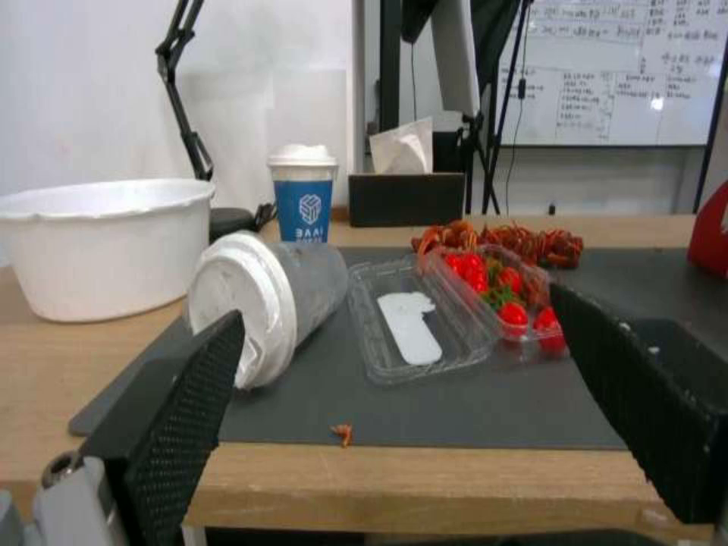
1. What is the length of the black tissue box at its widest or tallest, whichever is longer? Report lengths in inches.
Estimated 8.8 inches.
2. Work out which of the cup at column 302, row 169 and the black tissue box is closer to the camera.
Pretty sure it's the cup.
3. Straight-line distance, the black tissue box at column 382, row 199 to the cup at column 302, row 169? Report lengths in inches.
The distance is about 12.0 inches.
